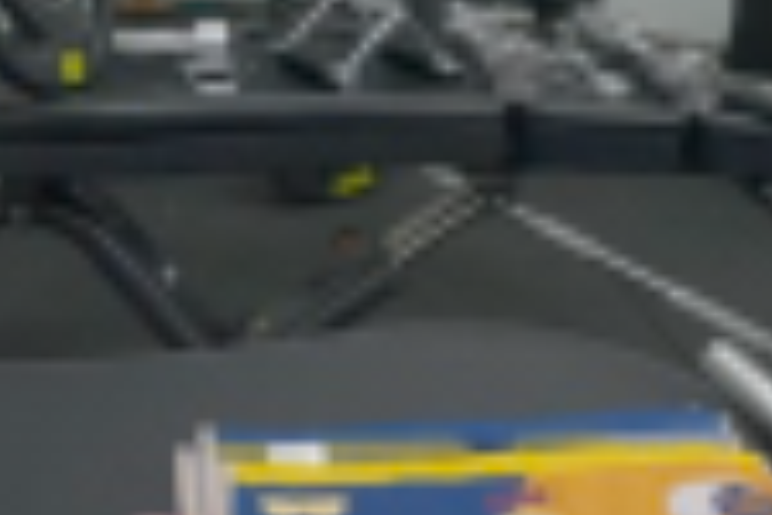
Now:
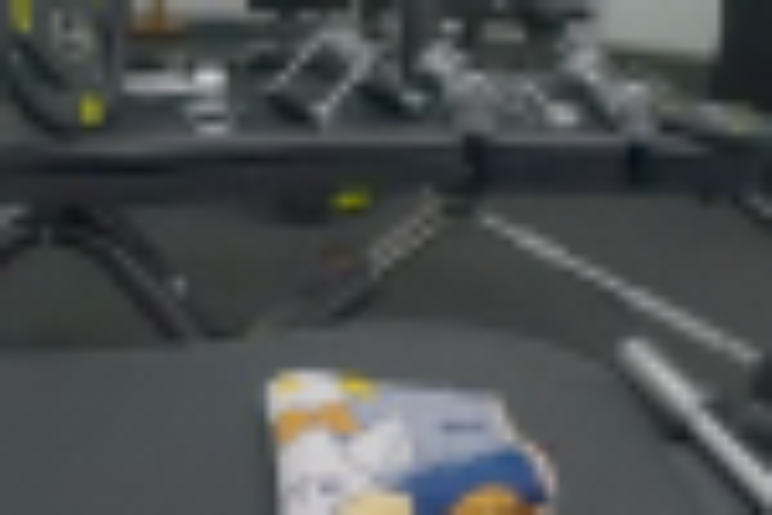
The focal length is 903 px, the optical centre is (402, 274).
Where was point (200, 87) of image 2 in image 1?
[201, 42]
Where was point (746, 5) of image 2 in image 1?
out of view
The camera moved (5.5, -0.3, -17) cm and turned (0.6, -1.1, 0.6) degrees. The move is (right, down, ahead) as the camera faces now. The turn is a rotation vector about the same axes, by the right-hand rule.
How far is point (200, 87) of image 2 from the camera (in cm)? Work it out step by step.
Same point in image 1: (201, 42)
Lens distortion: too large to triangulate
Estimated depth ≈ 121.1 cm
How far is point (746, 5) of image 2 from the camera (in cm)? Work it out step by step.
Same point in image 1: out of view, so can't triangulate
Estimated depth ≈ 334.4 cm
